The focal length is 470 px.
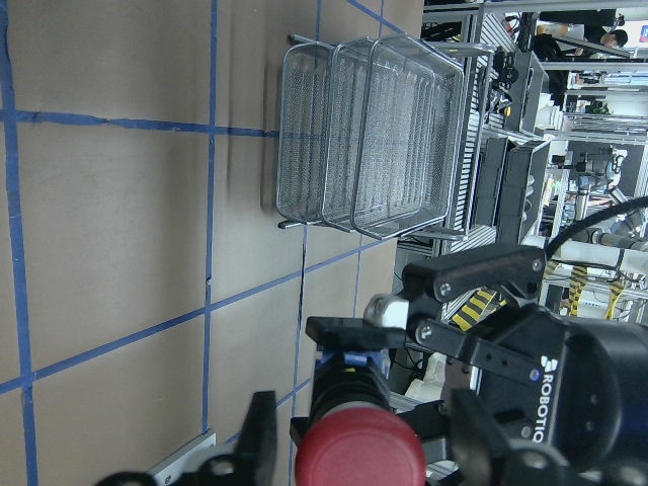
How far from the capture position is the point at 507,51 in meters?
2.024

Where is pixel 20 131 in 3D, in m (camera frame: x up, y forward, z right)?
(0.097, 0.397, -0.260)

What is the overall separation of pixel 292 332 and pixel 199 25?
0.527m

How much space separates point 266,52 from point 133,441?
53.8cm

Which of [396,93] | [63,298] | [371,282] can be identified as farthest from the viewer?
[371,282]

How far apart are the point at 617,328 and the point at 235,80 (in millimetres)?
529

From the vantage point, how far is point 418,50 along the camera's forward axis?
662 mm

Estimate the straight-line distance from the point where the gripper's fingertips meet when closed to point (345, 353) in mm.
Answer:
45

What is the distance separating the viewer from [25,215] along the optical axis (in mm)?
413

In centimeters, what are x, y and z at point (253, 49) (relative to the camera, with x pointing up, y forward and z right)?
(26.3, 62.9, -9.8)

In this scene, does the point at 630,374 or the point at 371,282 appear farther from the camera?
the point at 371,282

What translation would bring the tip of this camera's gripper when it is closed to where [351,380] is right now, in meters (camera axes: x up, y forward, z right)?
(0.003, 0.030, -0.002)

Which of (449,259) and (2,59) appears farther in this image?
(2,59)

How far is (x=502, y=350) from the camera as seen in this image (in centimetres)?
20.7

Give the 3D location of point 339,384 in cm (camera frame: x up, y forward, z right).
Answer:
(-5.6, 18.8, 0.5)

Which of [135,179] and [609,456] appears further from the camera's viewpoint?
[135,179]

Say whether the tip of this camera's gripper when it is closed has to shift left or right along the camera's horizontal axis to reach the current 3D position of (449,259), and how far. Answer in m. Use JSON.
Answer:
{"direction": "right", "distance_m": 0.044}

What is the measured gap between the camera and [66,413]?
485 mm

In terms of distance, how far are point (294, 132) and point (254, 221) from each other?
0.488ft

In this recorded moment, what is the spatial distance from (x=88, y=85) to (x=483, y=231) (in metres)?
1.772

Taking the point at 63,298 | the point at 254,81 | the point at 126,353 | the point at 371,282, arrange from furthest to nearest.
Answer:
the point at 371,282
the point at 254,81
the point at 126,353
the point at 63,298

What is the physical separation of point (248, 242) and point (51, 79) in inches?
13.55

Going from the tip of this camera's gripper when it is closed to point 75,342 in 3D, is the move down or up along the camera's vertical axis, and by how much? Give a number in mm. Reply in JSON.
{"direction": "down", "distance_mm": 42}

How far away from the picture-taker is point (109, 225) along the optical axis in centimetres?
48.9

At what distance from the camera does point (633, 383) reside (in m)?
0.201

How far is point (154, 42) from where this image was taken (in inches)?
19.47

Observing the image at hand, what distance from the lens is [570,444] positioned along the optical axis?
211mm
